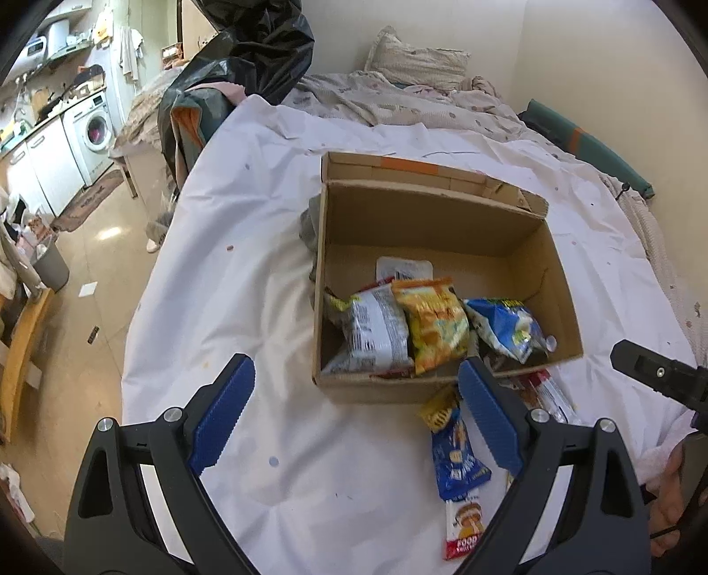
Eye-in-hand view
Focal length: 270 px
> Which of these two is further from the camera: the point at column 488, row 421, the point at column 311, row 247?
the point at column 311, row 247
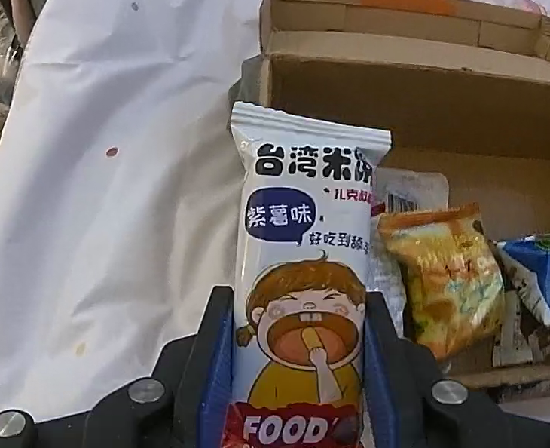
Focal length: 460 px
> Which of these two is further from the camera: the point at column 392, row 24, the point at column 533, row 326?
the point at column 392, row 24
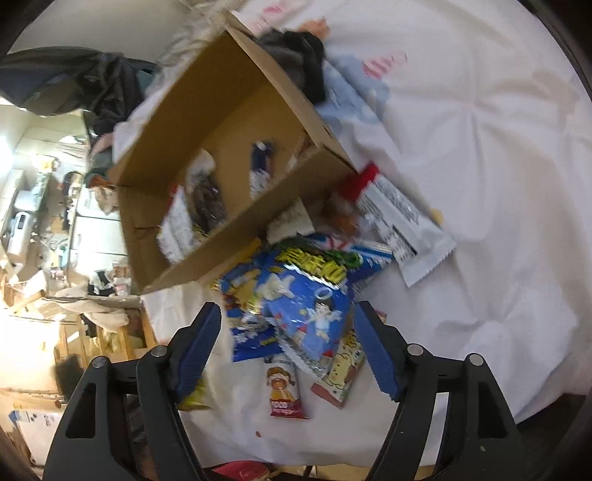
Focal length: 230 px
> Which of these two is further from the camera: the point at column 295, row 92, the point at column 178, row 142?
the point at column 178, row 142
